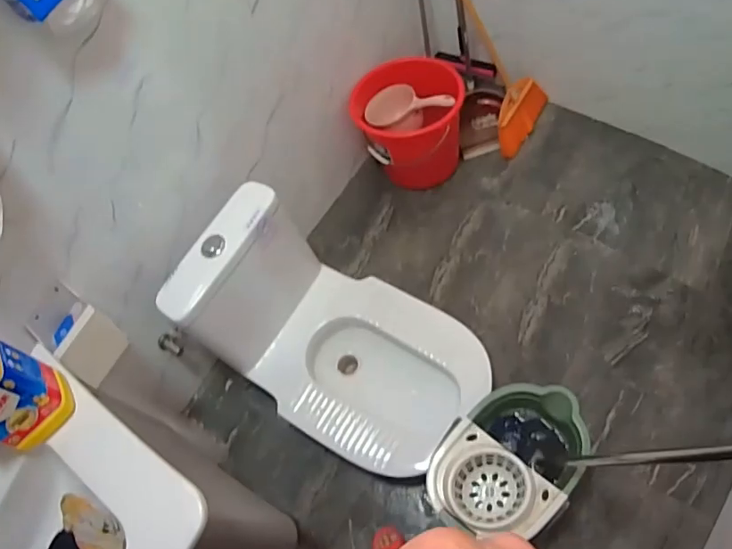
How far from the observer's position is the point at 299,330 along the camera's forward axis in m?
1.428

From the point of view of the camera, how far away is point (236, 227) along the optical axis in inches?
47.43

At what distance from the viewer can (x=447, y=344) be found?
1.345m

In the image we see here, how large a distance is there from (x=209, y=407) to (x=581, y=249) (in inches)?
47.16

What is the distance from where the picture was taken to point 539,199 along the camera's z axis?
1.628 m

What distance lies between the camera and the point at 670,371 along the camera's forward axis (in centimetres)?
130.4

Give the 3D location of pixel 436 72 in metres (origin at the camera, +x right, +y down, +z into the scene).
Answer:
(0.202, -0.593, 1.528)

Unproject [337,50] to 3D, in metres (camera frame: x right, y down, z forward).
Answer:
(-0.086, -0.636, 1.476)

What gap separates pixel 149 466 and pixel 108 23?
79.2 cm

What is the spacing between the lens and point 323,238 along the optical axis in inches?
67.11

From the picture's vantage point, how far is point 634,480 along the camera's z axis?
1.194 metres

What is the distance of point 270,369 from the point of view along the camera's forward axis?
4.660 ft

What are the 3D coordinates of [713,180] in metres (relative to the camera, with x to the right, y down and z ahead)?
(1.114, -0.306, 1.496)

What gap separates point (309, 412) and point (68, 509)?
2.414 feet

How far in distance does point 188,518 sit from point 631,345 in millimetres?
1206

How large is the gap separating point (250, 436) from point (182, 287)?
1.891ft

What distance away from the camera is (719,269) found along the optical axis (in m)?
1.390
